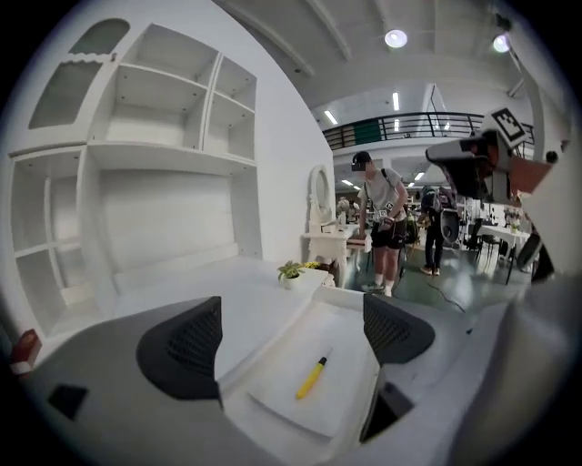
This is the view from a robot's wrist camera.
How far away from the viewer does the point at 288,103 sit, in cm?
115.3 cm

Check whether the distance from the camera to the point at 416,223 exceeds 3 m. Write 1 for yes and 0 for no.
0

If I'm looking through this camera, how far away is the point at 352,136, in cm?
359.5 cm

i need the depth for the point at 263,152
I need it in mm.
954 mm

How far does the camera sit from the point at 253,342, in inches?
9.1 in

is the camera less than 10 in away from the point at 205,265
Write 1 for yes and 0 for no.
0

